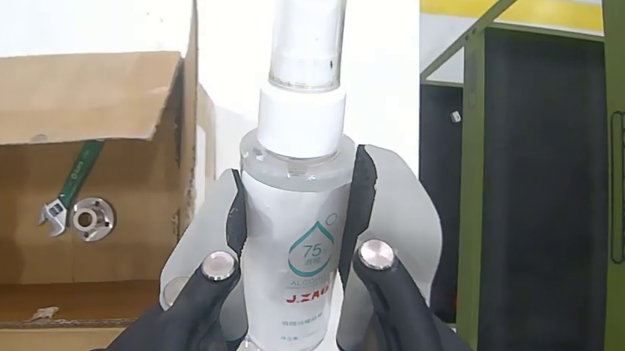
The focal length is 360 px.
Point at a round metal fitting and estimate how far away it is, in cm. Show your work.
Position in the image: (95, 218)
Endpoints: (77, 202), (108, 234)
Size in the image = √((108 − 77)² + (234 − 202)²) = 45 px
True size ≈ 5.9 cm
Distance = focal length × true size / size in the image = 360 × 5.9 / 45 = 47.2 cm
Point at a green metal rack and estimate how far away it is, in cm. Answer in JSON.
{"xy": [623, 171], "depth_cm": 34.5}
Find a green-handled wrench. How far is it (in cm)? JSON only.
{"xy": [76, 187], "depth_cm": 45.9}
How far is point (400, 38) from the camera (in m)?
0.488
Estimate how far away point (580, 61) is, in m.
0.683
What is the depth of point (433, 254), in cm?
9.6
